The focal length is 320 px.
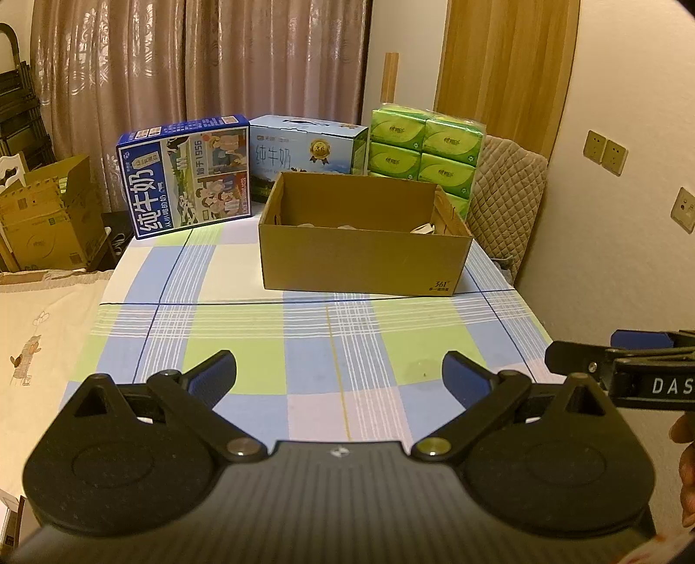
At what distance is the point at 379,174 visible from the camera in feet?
2.509

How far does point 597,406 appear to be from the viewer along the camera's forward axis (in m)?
0.063

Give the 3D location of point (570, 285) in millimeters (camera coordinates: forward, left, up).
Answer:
(885, -773, -35)

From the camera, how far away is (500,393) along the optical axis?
79mm

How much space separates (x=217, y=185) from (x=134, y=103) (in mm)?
1170

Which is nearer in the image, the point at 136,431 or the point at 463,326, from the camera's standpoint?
the point at 136,431

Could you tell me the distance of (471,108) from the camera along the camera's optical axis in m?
0.776

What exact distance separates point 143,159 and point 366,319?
513 millimetres

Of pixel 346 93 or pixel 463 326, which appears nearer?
pixel 463 326

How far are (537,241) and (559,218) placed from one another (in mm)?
136

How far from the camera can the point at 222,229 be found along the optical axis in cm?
66.8

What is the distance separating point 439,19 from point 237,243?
2.591 ft

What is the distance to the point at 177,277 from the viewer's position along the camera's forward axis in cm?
53.9

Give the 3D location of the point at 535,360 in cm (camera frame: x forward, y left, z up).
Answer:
(44.1, -31.7, -13.8)

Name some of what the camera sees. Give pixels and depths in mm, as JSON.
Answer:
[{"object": "checked tablecloth", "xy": [304, 339], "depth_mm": 461}, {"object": "dark blue milk carton", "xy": [187, 174], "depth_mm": 582}, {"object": "open brown cardboard box", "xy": [365, 256], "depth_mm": 493}, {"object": "light blue milk carton", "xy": [304, 152], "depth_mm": 656}]

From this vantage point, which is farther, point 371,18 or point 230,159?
point 371,18

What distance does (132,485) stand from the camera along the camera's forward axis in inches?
1.60

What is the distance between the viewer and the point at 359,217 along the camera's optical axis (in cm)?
68.3
